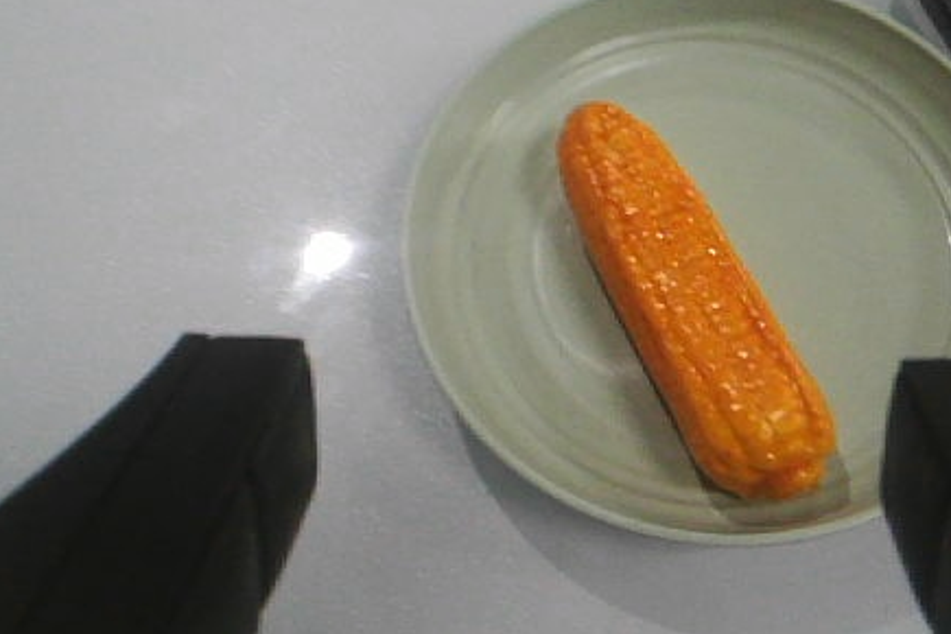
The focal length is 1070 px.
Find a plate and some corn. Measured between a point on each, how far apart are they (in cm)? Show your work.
Plate: at (866, 184), depth: about 36.2 cm
Corn: at (750, 414), depth: about 28.1 cm
Offset in the image plane: about 7.7 cm
Depth offset = 36.2 - 28.1 = 8.1 cm
Distance = sqrt(offset in the image plane^2 + depth offset^2) = sqrt(7.7^2 + 8.1^2) = 11.2 cm
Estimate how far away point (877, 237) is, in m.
0.351
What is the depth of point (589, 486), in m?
0.299
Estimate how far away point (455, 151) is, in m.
0.356
